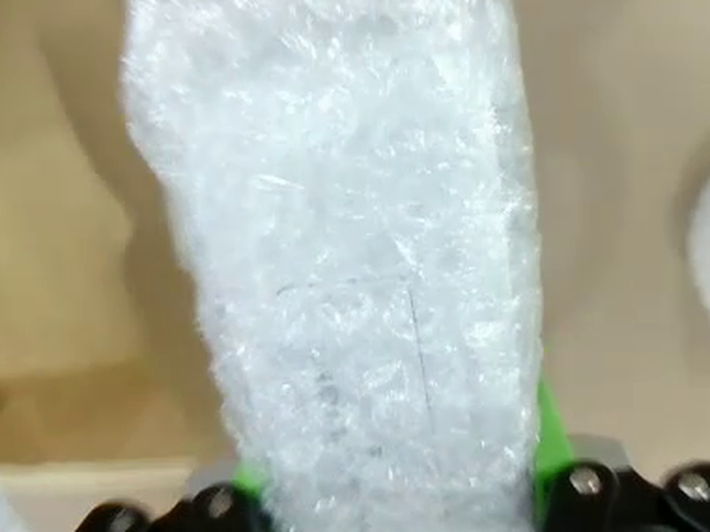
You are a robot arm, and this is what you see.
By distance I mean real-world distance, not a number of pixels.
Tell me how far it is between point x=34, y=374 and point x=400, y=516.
0.341m

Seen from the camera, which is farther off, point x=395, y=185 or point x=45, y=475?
point x=45, y=475

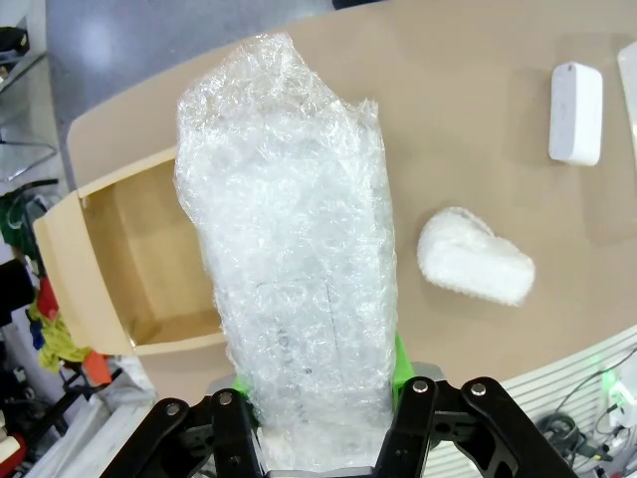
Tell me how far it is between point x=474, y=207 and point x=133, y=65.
1.490m

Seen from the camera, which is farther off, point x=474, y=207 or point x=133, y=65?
point x=133, y=65

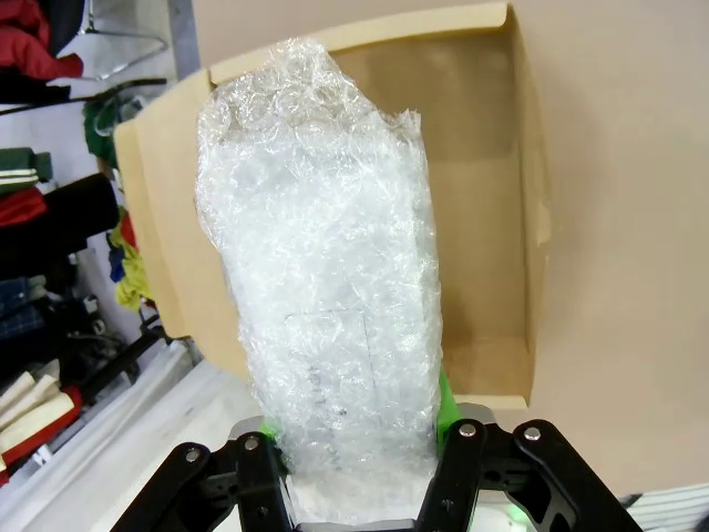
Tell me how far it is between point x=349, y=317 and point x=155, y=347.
2.052m

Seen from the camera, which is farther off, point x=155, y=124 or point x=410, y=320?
point x=155, y=124

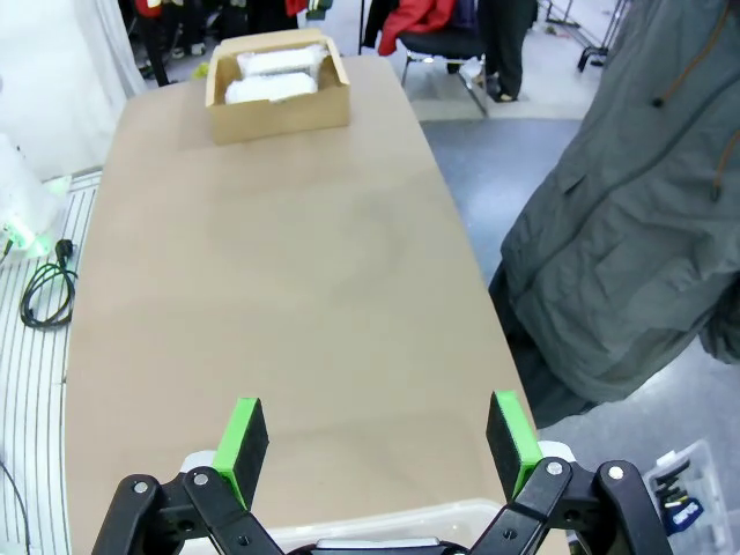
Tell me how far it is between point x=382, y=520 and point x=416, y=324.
0.263m

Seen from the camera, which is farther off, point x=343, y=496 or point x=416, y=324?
point x=416, y=324

